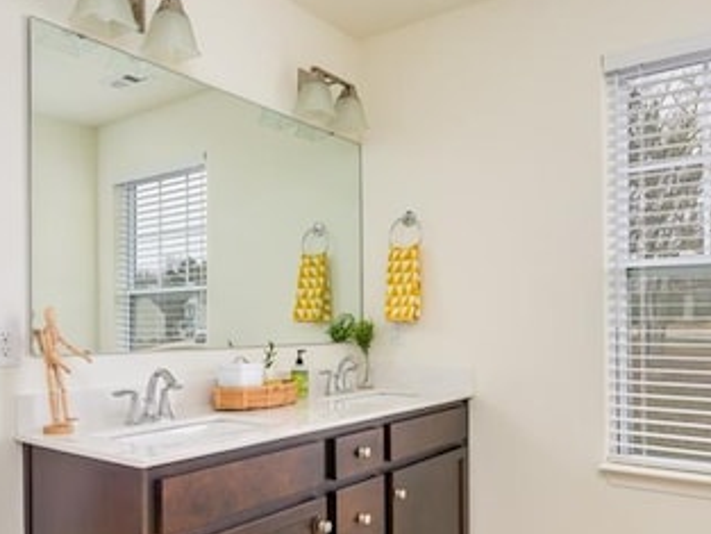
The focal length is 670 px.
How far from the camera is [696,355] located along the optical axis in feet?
7.70

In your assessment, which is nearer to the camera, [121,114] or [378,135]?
[121,114]

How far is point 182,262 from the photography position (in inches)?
92.3

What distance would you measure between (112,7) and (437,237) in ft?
5.00

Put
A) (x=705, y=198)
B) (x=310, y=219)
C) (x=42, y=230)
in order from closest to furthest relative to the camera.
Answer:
(x=42, y=230) < (x=705, y=198) < (x=310, y=219)

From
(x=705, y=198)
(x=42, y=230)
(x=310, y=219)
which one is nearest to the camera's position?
(x=42, y=230)

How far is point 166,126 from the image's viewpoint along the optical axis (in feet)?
7.63

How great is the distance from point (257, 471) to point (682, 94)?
1954 millimetres

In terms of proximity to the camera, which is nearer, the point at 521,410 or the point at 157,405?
the point at 157,405

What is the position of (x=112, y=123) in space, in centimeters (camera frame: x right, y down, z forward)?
(-76, -44, 216)

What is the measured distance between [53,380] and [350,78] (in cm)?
199

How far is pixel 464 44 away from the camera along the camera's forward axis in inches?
116

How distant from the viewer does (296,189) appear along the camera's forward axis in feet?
9.42

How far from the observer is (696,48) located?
241cm

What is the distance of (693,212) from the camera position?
239cm

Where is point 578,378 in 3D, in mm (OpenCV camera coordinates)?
(844, 428, 2528)

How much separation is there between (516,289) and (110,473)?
1728 mm

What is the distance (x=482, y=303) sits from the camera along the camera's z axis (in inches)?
109

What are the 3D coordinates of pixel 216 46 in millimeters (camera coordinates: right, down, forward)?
(-505, -789, 2547)

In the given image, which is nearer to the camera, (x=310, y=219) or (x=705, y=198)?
(x=705, y=198)

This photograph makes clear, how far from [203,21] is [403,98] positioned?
973 mm

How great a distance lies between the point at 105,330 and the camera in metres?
2.06

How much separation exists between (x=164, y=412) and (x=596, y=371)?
1.56 metres
